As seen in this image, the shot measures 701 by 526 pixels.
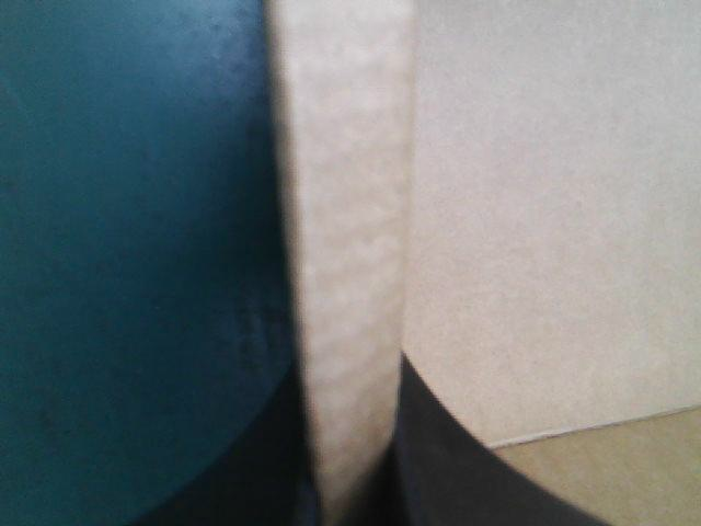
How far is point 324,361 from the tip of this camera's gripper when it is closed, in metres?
0.05

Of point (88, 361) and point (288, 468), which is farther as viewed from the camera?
point (88, 361)

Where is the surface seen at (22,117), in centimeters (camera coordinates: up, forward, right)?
(3.1, 14.5, -8.6)

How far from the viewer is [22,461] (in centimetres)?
16.7

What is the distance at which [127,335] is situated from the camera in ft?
0.54

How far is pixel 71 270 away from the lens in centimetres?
15.6

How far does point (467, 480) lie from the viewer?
67 millimetres

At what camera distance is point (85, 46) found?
0.14 metres

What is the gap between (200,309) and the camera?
16.6 centimetres

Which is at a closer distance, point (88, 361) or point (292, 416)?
point (292, 416)

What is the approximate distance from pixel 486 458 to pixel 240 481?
3.2 cm

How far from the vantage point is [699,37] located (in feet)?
0.54

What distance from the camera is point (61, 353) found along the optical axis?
0.16m

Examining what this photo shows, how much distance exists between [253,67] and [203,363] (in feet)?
0.30

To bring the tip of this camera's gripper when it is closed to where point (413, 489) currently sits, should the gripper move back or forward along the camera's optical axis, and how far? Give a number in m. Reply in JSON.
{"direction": "back", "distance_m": 0.055}

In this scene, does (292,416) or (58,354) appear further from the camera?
(58,354)

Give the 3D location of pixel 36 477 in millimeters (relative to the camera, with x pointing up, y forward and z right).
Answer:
(-75, 169, -96)

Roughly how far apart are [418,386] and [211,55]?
106mm

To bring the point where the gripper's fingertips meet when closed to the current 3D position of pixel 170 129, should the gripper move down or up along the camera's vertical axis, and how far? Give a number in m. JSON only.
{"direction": "up", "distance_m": 0.061}

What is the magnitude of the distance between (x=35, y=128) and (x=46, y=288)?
0.04 m

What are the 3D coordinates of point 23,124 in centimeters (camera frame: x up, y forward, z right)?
(3.0, 14.5, -8.6)

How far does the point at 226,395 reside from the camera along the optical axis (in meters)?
0.17

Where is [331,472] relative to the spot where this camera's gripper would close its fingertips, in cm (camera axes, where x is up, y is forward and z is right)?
(-0.2, -4.2, -0.4)

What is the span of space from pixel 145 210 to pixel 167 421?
2.68 inches
